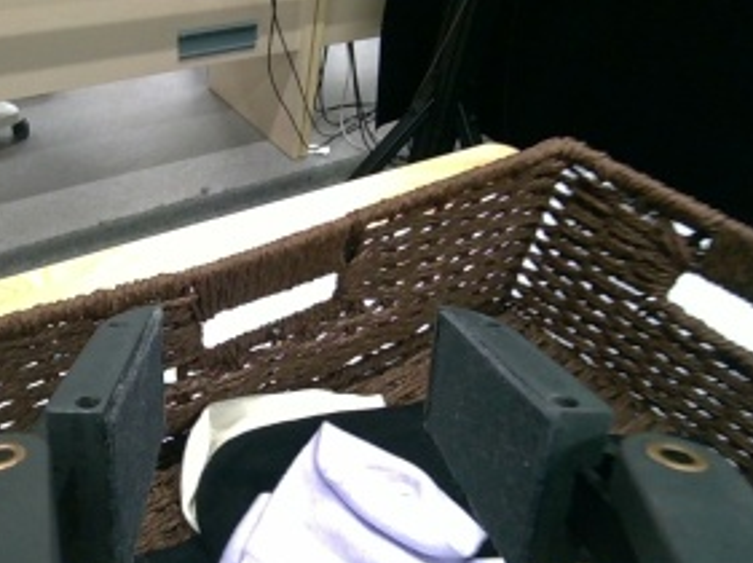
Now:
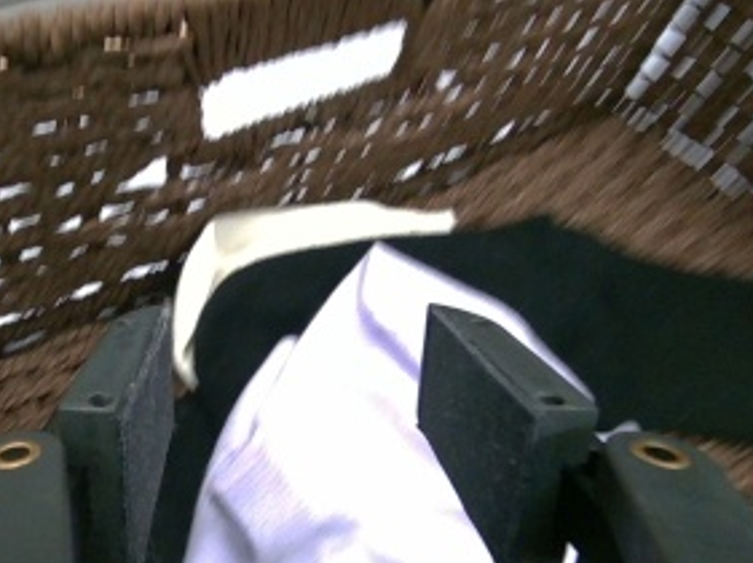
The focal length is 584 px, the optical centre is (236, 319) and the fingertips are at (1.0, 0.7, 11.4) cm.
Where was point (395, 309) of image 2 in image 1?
[342, 465]
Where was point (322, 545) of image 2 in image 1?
out of view
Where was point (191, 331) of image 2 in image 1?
[194, 489]
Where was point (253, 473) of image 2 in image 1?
out of view
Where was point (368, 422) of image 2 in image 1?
[326, 552]
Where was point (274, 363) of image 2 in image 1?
[256, 509]
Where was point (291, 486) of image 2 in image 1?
out of view
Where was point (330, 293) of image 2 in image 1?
[297, 454]
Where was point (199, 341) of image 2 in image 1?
[200, 496]
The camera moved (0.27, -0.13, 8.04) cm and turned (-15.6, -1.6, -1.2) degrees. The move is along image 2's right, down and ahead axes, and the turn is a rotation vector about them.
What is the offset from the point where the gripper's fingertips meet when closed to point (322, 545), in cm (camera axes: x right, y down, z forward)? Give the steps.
Match in image 1: out of view, so can't triangulate
Depth by eye ≈ 15.1 cm
Right of the camera = (x - centre x) × depth / focal length = (322 - 236) × 15.1 / 584 = 2.2 cm
Down from the camera = (y - centre y) × depth / focal length = (545 - 319) × 15.1 / 584 = 5.8 cm
Offset = (right, down, depth) - fingertips = (2.2, 5.8, 15.1) - (1.0, 0.7, 11.4) = (1.2, 5.1, 3.7) cm
Between the fingers? no
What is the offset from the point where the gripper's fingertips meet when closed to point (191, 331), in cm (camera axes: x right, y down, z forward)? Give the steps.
Match in image 1: (194, 489)
Lens distortion: small
Without the rotation = (194, 489) rotated by (15.6, 1.6, 1.2) degrees = (210, 325)
Disparity in x = 210 - 191 = 19 px
Pixels from centre = 210 - 236 = -26 px
Depth = (focal length × move right - pixels from centre × move ahead) / disparity = (584 × 0.27 - (-26) × 8.04) / 19 = (157.68 - (-209.04)) / 19 = 366.72 / 19 = 19.3 cm
Right of the camera = (x - centre x) × depth / focal length = (191 - 236) × 19.3 / 584 = -1.5 cm
Down from the camera = (y - centre y) × depth / focal length = (331 - 319) × 19.3 / 584 = 0.4 cm
Offset = (right, down, depth) - fingertips = (-1.5, 0.4, 19.3) - (1.0, 0.7, 11.4) = (-2.5, -0.3, 7.9) cm
Between the fingers? no
